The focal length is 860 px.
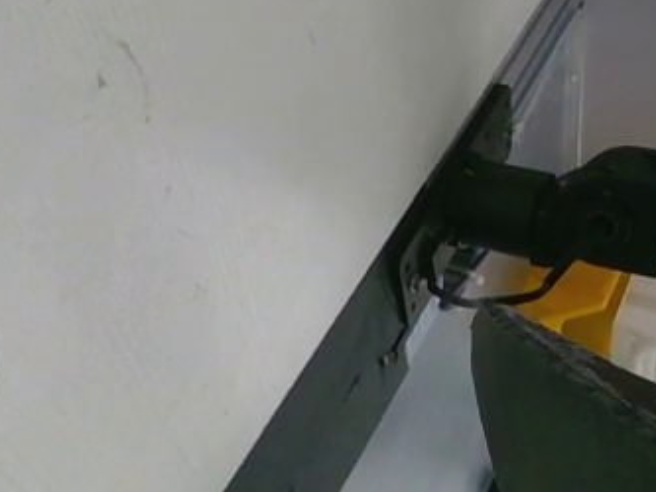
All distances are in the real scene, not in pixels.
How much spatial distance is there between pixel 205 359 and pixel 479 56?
32.8 cm

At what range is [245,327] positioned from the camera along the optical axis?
412 millimetres

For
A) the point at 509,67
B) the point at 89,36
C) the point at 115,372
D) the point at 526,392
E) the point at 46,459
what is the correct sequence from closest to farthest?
the point at 526,392 < the point at 89,36 < the point at 46,459 < the point at 115,372 < the point at 509,67

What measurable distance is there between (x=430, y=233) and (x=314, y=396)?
151mm

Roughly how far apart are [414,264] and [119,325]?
11.29 inches

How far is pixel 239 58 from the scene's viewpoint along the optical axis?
0.353 meters

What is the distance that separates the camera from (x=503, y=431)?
0.135 m

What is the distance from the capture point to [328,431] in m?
0.533

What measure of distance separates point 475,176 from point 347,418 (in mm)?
187

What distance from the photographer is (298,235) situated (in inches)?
17.22

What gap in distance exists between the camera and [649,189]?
20.97 inches

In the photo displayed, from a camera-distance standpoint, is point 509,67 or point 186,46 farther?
point 509,67

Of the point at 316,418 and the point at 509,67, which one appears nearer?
the point at 316,418

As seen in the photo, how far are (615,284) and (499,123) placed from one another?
12.29 inches

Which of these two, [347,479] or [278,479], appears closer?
[278,479]

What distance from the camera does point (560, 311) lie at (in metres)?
0.852

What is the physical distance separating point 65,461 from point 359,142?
0.236 metres

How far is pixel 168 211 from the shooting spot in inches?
13.23

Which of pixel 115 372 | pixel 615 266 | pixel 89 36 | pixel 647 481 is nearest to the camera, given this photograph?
pixel 647 481

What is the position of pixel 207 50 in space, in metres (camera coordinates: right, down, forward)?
(-0.048, -0.077, 0.333)

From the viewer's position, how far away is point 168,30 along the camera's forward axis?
309 millimetres

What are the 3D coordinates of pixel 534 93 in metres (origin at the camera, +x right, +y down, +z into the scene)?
(0.172, -0.129, 0.740)

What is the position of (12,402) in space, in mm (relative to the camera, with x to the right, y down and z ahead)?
(-108, 54, 285)
